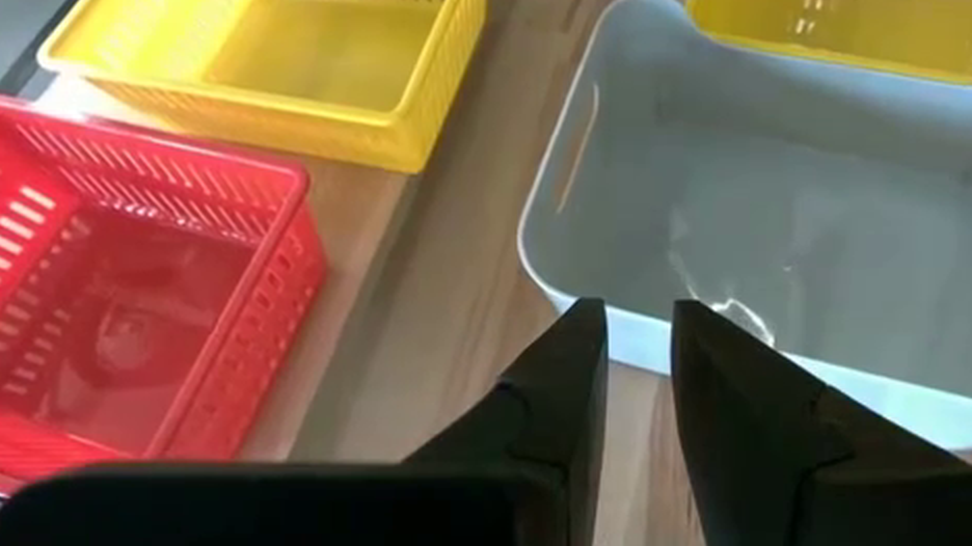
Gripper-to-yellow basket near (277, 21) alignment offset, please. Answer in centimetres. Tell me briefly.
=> It needs 18.8cm left and 3.0cm up.
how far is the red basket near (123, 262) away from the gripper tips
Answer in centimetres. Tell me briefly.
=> Approximately 30.1cm.
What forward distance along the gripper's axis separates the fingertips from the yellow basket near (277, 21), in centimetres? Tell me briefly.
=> Around 29.6cm to go.
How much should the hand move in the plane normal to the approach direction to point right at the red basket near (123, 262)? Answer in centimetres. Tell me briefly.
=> It's 22.6cm left and 7.0cm down in the gripper's frame.
